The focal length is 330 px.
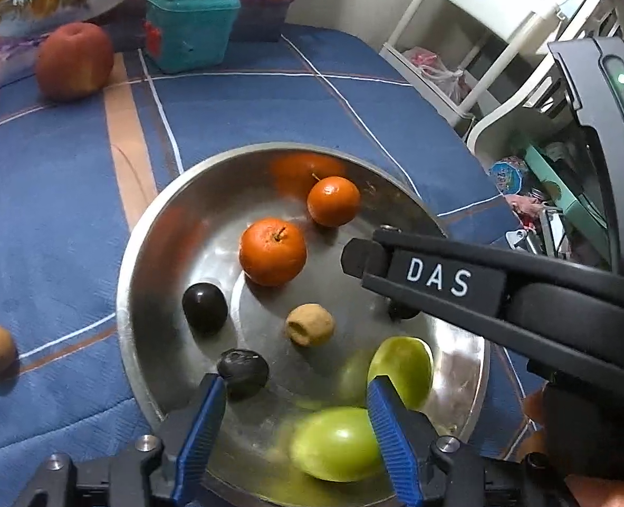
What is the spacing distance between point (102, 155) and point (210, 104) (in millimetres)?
108

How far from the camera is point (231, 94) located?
10.97 inches

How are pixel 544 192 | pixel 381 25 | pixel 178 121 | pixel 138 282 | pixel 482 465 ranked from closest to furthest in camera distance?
1. pixel 482 465
2. pixel 138 282
3. pixel 178 121
4. pixel 544 192
5. pixel 381 25

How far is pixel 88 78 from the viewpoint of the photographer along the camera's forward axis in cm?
20.3

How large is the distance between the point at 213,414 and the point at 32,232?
0.173m

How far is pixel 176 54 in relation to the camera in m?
0.257

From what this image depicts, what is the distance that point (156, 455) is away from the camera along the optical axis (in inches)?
2.46

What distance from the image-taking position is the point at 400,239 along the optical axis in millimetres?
85

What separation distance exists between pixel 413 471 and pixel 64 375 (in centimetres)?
16.9

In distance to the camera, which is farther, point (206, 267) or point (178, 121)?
point (178, 121)

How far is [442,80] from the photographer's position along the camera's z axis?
1.627ft

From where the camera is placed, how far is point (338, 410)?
148mm

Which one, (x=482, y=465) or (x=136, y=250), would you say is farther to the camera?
(x=136, y=250)

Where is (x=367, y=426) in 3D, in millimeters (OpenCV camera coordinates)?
(28, 81, 136)

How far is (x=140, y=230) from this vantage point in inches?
5.94

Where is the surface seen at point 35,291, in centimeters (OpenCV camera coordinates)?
(-16.2, 1.6, 13.8)

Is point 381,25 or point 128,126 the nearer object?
point 128,126

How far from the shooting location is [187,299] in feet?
0.511

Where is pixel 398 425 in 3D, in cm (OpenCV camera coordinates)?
(2.7, 5.0, 8.5)

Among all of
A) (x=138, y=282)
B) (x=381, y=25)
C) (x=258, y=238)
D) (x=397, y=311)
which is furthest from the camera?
(x=381, y=25)

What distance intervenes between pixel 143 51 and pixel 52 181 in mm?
217

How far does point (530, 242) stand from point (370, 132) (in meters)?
0.236

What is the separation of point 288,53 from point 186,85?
0.169m
